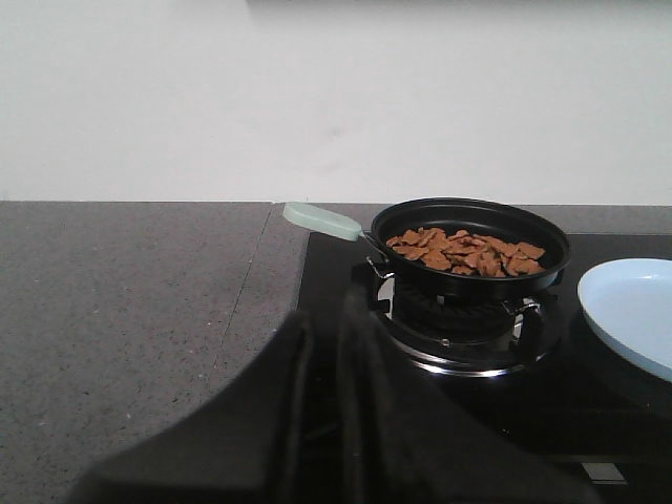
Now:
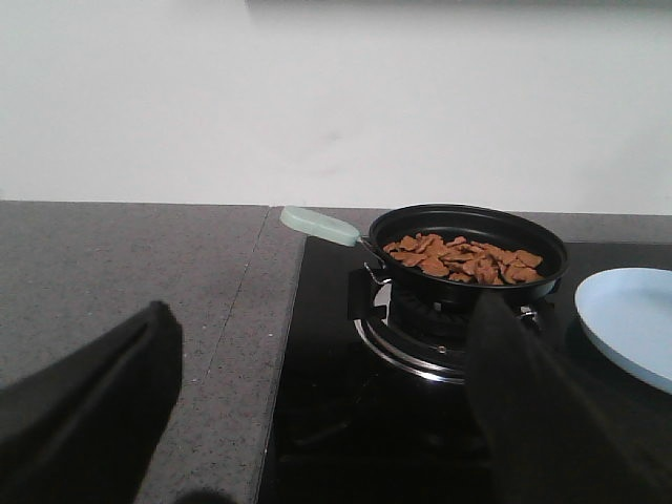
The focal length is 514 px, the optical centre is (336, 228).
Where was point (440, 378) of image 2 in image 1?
[444, 371]
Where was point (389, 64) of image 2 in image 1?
[389, 59]
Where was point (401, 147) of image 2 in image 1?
[403, 142]
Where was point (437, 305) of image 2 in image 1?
[440, 298]
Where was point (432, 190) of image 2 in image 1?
[434, 184]
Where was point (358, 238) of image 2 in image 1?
[361, 233]
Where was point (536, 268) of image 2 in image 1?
[538, 260]
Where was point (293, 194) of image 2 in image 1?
[295, 190]
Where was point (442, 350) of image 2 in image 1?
[446, 343]
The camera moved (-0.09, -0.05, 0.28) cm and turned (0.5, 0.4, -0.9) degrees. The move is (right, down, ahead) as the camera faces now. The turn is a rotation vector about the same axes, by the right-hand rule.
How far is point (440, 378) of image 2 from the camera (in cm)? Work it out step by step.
Match in image 1: (444, 371)
Lens distortion: small
Without the rotation = (444, 371) rotated by (-0.5, -0.4, 0.9) degrees = (438, 377)
Shift in x = 438 - 440 = -2 px, too small to triangulate
Estimated depth ≈ 40.6 cm
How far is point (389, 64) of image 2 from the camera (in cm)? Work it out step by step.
Match in image 1: (389, 59)
Lens distortion: small
Without the rotation = (389, 59) rotated by (-0.5, -0.4, 0.9) degrees = (388, 65)
Shift in x = 388 - 389 = -1 px, too small to triangulate
Estimated depth ≈ 64.6 cm
